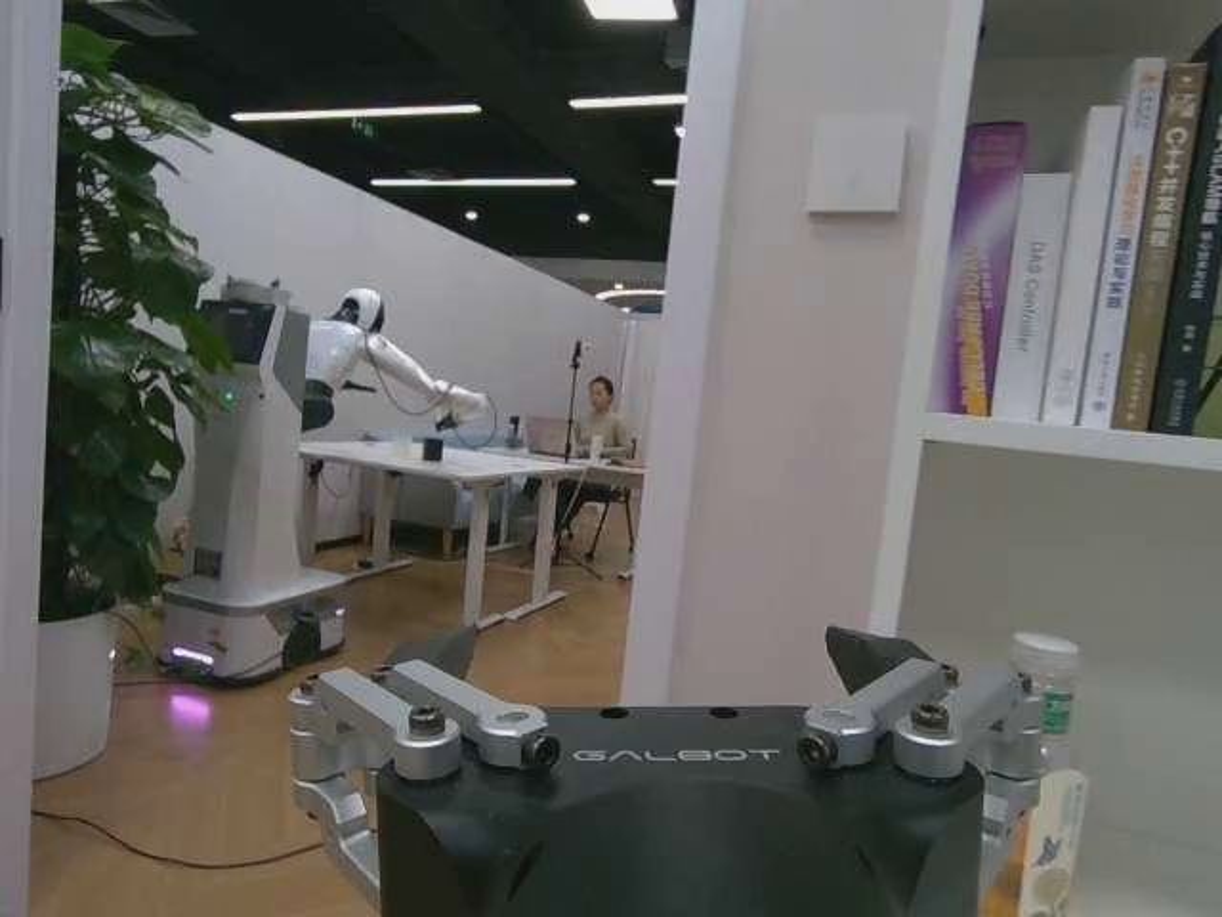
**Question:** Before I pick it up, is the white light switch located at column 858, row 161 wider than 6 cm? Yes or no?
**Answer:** yes

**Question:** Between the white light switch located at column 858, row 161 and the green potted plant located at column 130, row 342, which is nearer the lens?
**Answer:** the white light switch

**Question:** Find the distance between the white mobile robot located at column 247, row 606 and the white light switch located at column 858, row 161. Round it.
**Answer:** about 237 cm

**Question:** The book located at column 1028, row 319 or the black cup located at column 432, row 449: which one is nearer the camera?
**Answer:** the book

